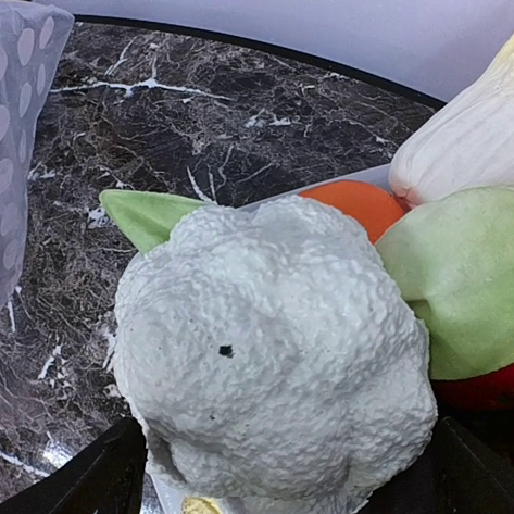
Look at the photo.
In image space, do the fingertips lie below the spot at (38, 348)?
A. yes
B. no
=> A
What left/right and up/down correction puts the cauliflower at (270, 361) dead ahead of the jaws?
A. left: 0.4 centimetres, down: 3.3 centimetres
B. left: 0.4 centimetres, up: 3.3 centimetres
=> B
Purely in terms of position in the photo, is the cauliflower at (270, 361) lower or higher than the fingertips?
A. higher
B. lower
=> A
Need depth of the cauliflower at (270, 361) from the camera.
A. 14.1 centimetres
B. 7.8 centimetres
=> B
